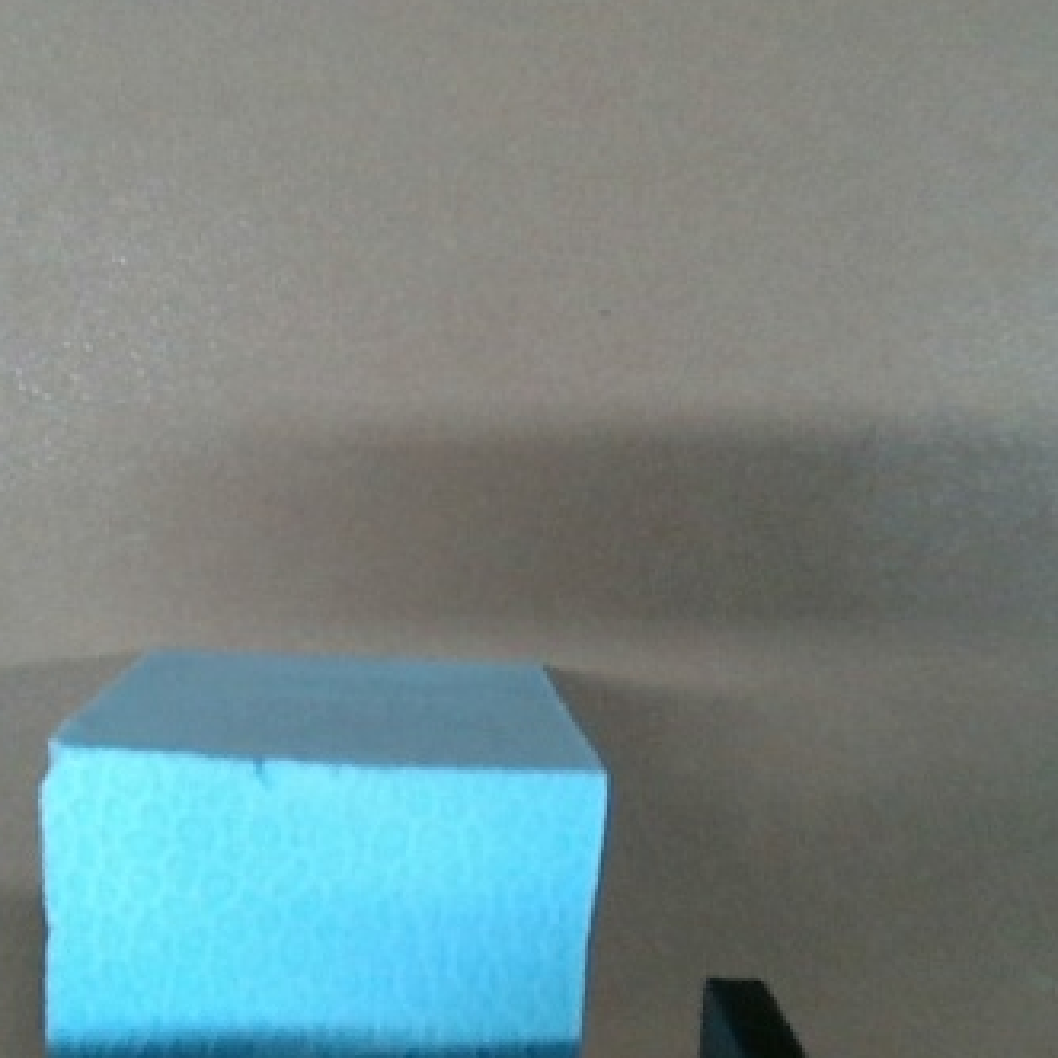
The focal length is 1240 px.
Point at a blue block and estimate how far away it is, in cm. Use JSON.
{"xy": [324, 966], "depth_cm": 13.3}
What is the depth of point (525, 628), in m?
0.183
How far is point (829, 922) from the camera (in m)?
0.190
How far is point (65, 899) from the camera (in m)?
0.129
